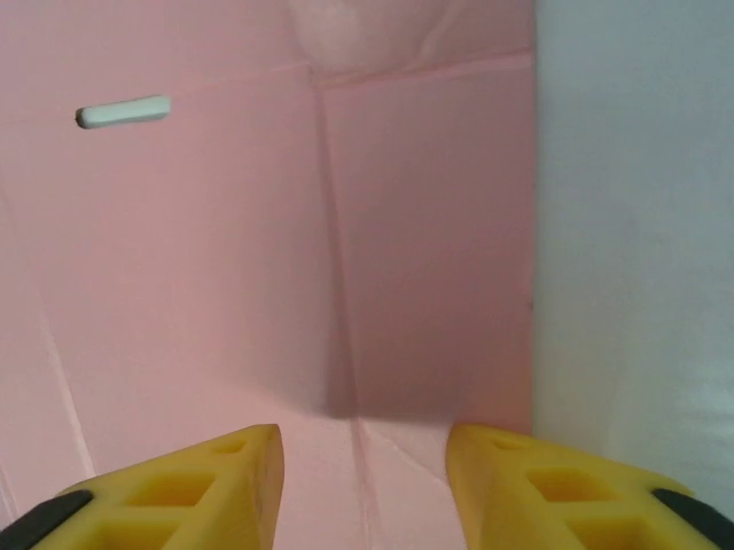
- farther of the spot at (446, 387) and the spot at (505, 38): The spot at (446, 387).
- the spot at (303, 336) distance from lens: 10 cm.
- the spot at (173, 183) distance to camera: 10 cm.
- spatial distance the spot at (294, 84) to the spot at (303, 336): 5 cm.
